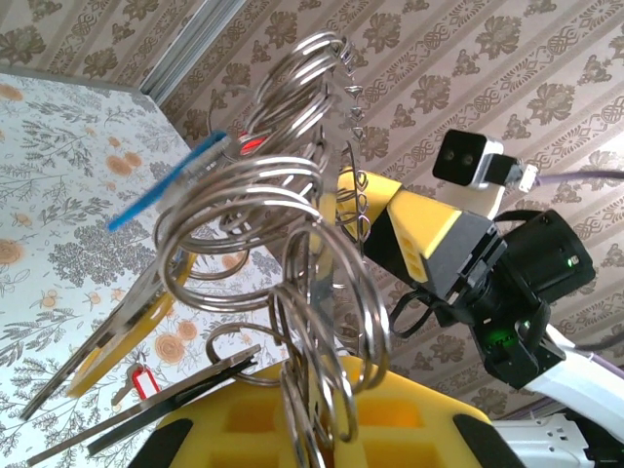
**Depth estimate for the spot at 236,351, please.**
549 millimetres

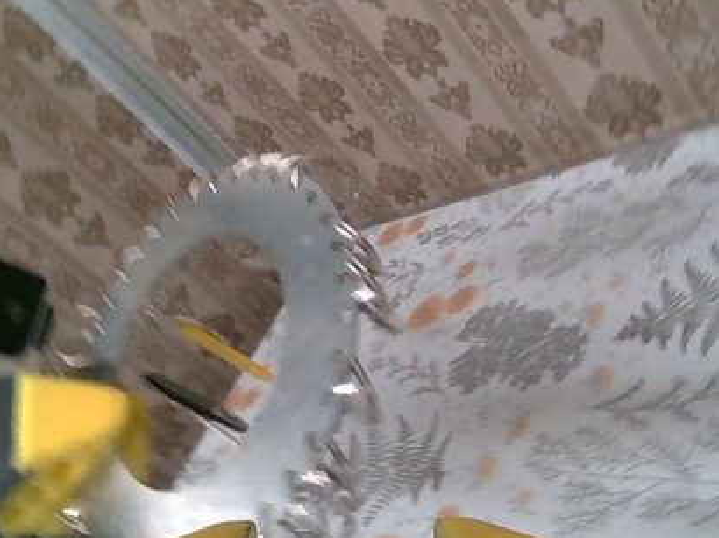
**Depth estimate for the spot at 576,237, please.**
556 millimetres

